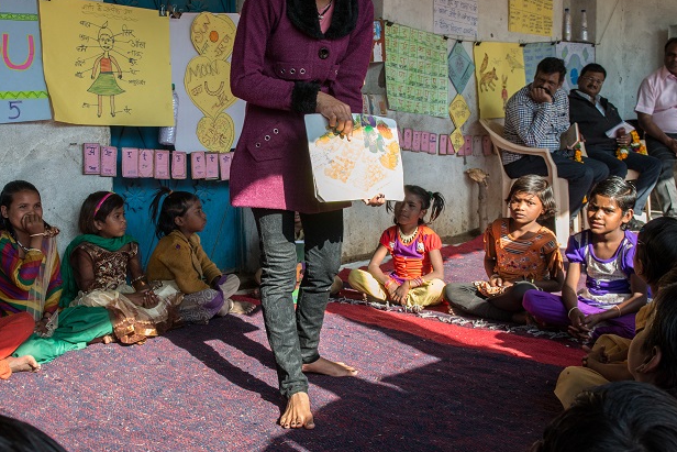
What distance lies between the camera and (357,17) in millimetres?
2882

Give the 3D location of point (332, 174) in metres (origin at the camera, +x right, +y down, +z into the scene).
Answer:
(-0.02, -0.17, 2.72)

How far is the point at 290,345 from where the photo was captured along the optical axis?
289 centimetres

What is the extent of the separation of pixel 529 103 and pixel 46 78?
3.74 metres

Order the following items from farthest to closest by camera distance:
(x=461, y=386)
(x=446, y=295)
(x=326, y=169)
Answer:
(x=446, y=295)
(x=461, y=386)
(x=326, y=169)

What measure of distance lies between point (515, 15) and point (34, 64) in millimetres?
4762

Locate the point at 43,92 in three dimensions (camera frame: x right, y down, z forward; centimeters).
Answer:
(-153, -69, 415)

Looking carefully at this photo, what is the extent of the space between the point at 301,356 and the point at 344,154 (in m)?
0.78

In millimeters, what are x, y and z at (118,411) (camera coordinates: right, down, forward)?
(-821, 694, 2987)

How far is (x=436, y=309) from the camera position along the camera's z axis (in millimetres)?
4832

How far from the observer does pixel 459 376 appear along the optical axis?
11.3 ft

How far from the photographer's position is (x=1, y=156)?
401cm

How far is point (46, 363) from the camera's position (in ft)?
11.7

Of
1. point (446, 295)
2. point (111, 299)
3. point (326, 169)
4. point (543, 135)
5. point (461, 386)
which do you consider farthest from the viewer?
point (543, 135)

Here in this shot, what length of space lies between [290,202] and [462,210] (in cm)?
448

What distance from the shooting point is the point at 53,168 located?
424 centimetres

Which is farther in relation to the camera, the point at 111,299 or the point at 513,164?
the point at 513,164

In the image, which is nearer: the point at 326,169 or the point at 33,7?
the point at 326,169

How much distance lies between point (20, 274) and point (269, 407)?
1.65m

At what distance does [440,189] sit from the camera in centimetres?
681

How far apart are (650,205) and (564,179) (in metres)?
1.94

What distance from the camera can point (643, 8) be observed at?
9.85 meters

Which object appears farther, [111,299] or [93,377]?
[111,299]
